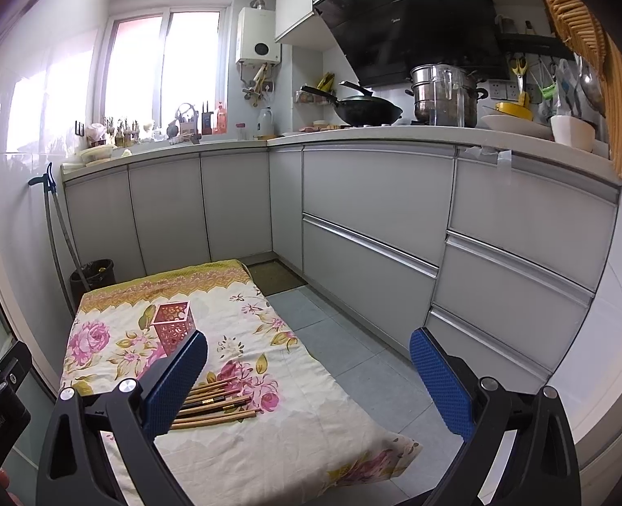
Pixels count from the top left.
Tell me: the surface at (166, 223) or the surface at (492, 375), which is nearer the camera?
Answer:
the surface at (492, 375)
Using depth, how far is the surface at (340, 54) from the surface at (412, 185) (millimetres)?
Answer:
1458 mm
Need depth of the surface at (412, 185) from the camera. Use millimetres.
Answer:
650 mm
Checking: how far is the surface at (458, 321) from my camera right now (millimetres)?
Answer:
590 mm
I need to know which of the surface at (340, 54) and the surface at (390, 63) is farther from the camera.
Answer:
the surface at (340, 54)
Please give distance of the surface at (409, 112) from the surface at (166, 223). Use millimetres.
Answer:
1437 mm
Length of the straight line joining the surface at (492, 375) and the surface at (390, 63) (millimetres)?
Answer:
1438 mm
